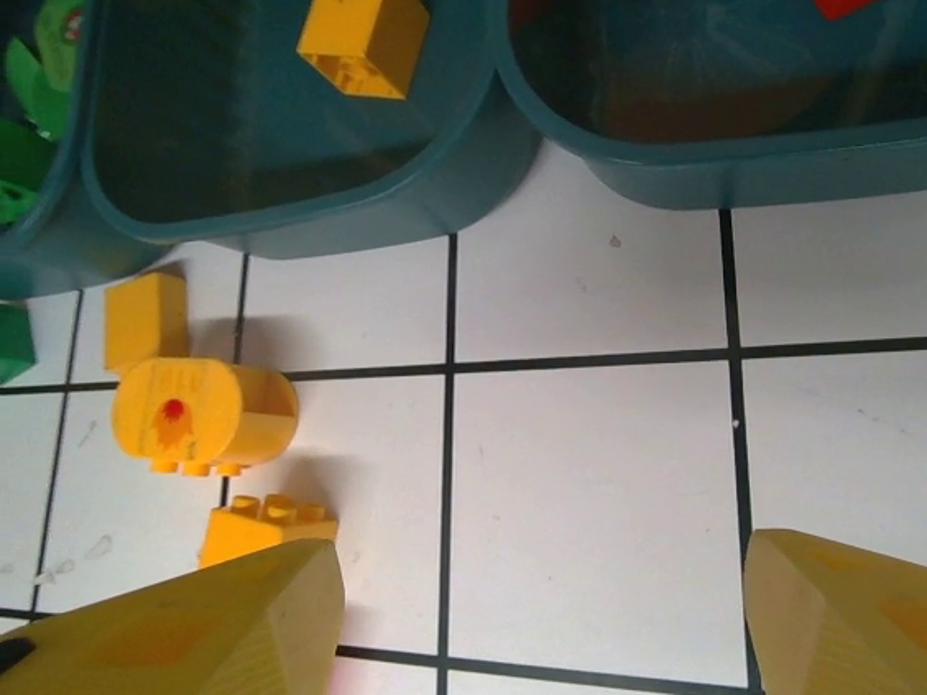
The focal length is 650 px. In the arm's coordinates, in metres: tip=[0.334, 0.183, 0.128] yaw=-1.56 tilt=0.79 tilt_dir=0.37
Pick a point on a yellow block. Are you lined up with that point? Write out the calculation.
Yellow block: at (367, 20)
Going straight down, the gripper lands at: (665, 532)
Offset right in the image: about -0.090 m
Offset up in the image: about 0.183 m
Image right, in the arm's axes = (cos(yaw), sin(yaw)) = (cos(-1.56), sin(-1.56)) = (0.011, -1.000)
Image up, in the arm's axes = (-sin(yaw), cos(yaw)) = (1.000, 0.011)
Move = offset right * image right + offset up * image up = -0.090 * (0.011, -1.000) + 0.183 * (1.000, 0.011) = (0.182, 0.092) m
Target = tip + move = (0.334, 0.183) + (0.182, 0.092) = (0.516, 0.275) m
Length of the move = sqrt(0.182^2 + 0.092^2) = 0.204 m
Lined up (within 0.02 m)? 0.204 >= 0.02, so no
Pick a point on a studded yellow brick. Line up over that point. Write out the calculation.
Studded yellow brick: at (148, 327)
Going straight down, the gripper lands at: (665, 532)
Offset right in the image: about -0.207 m
Offset up in the image: about 0.082 m
Image right, in the arm's axes = (cos(yaw), sin(yaw)) = (cos(-1.56), sin(-1.56)) = (0.011, -1.000)
Image up, in the arm's axes = (-sin(yaw), cos(yaw)) = (1.000, 0.011)
Move = offset right * image right + offset up * image up = -0.207 * (0.011, -1.000) + 0.082 * (1.000, 0.011) = (0.080, 0.208) m
Target = tip + move = (0.334, 0.183) + (0.080, 0.208) = (0.414, 0.391) m
Length of the move = sqrt(0.080^2 + 0.208^2) = 0.223 m
Lined up before moving (within 0.02 m)? 0.223 >= 0.02, so no
